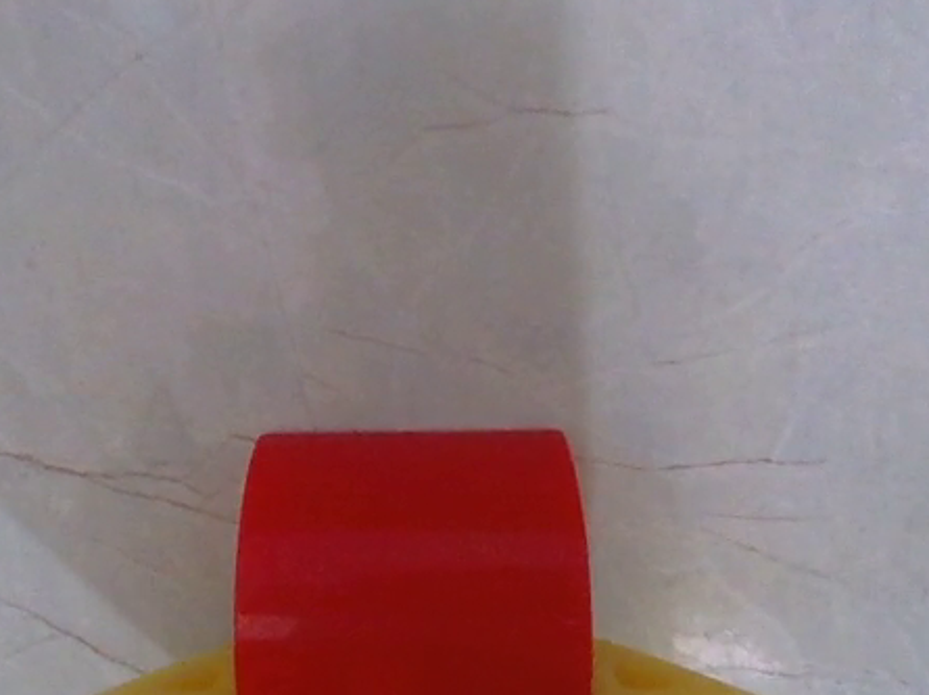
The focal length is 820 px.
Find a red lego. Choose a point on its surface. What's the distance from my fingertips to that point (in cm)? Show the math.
Where the fingertips would meet: at (418, 690), depth ≈ 9.3 cm
Red lego: at (412, 633), depth ≈ 7.1 cm
Ahead = object depth - fingertip depth = 7.1 - 9.3 = -2.2 cm
Right of the fingertips ≈ -0.1 cm
Down from the fingertips ≈ -1.3 cm
Straight-line distance = √(ahead² + right² + down²) = √((-2.2)² + (-0.1)² + (-1.3)²) = 2.6 cm
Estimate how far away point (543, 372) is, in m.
0.083
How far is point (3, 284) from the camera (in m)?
0.081
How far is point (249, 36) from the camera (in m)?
0.074
